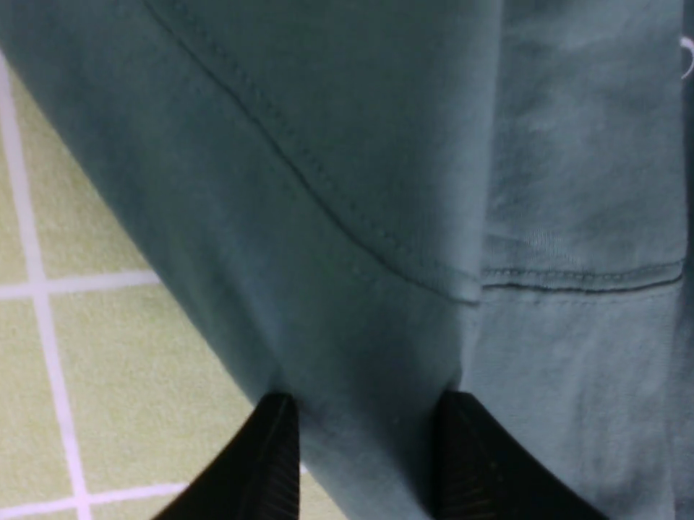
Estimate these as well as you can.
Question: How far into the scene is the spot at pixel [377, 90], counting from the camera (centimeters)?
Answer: 12.1

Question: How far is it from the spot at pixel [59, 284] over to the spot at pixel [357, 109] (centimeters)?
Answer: 6.6

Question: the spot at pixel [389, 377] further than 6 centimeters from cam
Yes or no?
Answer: yes

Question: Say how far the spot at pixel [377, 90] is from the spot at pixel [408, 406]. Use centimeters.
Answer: 6.0

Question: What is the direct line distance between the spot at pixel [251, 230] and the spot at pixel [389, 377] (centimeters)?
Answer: 3.9

